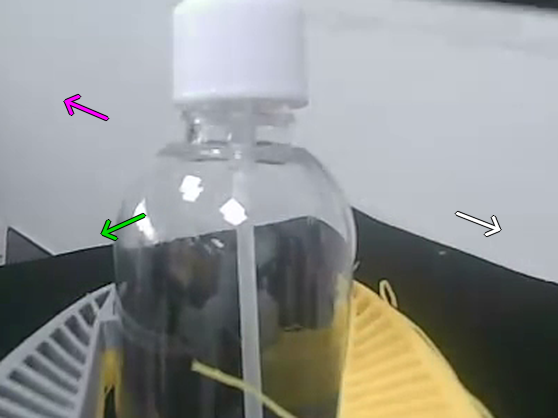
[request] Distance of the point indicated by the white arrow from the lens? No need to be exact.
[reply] 62 centimetres.
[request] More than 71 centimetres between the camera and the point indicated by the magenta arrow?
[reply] Yes.
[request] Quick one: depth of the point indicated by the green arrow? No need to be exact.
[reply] 112 centimetres.
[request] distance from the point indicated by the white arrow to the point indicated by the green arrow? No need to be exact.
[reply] 72 centimetres.
